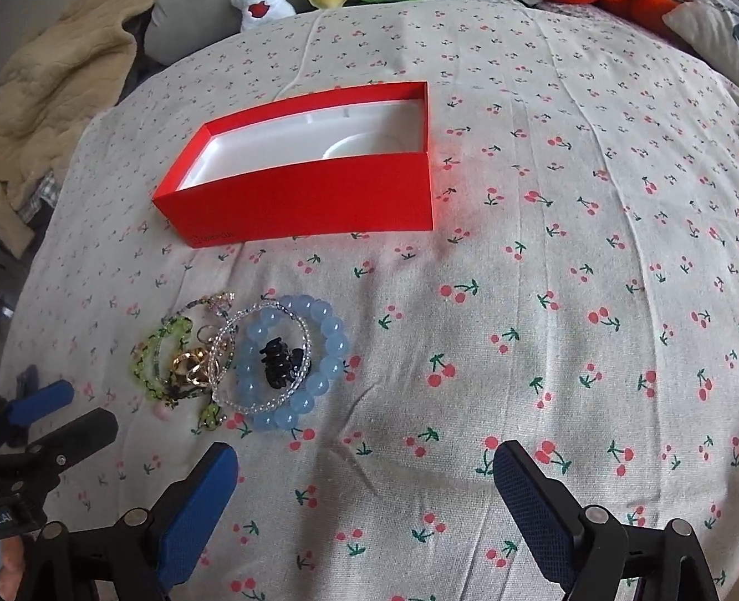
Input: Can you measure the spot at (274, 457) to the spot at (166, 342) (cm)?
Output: 11.4
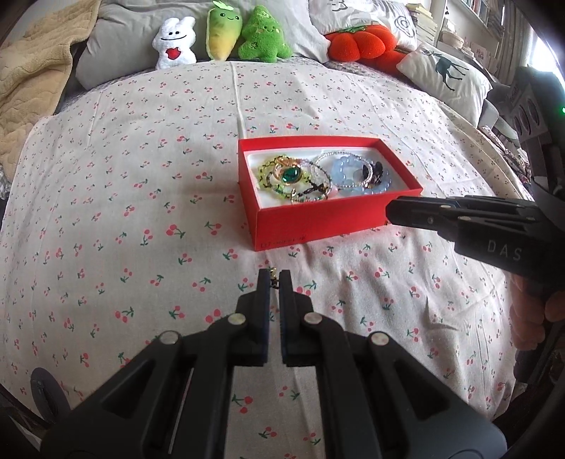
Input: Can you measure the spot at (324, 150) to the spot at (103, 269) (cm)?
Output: 25.8
